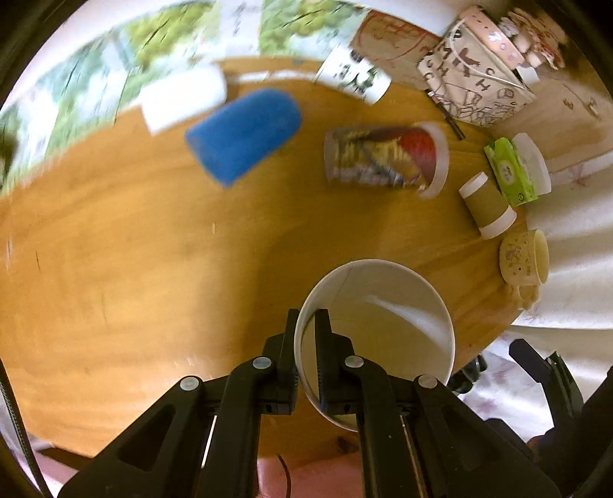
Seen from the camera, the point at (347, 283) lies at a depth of 13.1 cm.
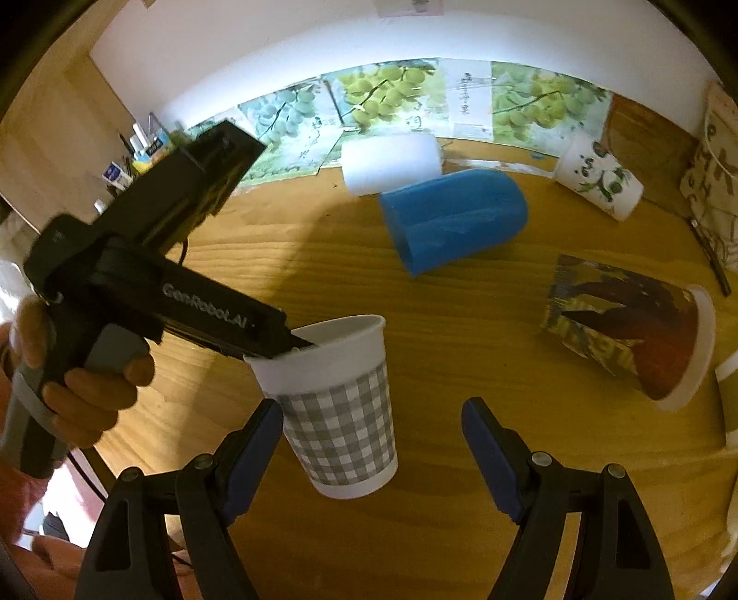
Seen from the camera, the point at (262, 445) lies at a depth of 9.1 cm.
